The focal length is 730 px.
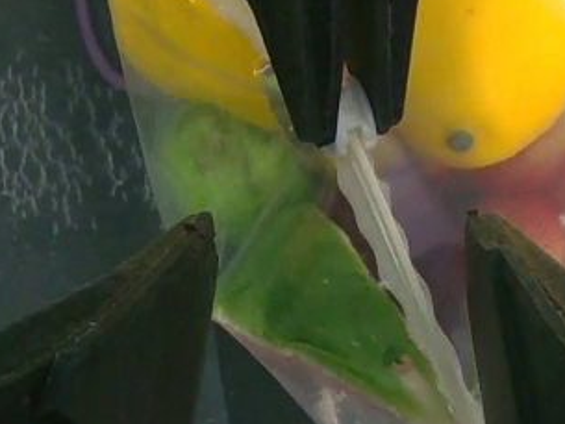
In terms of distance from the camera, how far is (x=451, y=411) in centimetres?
14.6

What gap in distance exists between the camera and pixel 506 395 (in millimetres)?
109

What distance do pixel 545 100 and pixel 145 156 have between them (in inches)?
5.43

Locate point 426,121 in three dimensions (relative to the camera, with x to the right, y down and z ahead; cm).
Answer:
(3.7, -2.3, 18.2)

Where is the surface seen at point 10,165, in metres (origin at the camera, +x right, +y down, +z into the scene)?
(-0.171, -0.030, 0.482)

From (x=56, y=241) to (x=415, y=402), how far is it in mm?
363

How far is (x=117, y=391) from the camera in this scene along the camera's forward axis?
96 mm

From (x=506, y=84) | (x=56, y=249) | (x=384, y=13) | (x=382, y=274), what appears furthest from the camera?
(x=56, y=249)

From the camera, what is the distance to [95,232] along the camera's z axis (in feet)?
1.521

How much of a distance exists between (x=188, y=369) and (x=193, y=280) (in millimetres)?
15

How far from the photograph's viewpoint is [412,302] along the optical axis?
14.9 centimetres

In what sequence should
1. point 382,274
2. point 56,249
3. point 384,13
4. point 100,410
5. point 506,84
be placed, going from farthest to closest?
point 56,249 > point 506,84 > point 382,274 > point 384,13 > point 100,410

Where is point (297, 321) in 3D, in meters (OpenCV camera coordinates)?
(0.004, 0.024, 0.166)

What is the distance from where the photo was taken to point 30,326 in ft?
0.312

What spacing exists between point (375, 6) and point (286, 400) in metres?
0.341

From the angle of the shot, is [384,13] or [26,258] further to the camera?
[26,258]

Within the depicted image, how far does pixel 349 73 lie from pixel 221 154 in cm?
9.8

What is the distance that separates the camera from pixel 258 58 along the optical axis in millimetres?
171

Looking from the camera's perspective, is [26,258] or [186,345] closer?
[186,345]

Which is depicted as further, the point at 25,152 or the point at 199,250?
the point at 25,152

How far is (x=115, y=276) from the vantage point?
0.366ft

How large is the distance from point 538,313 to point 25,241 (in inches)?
17.06

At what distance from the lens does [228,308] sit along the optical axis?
18.7cm
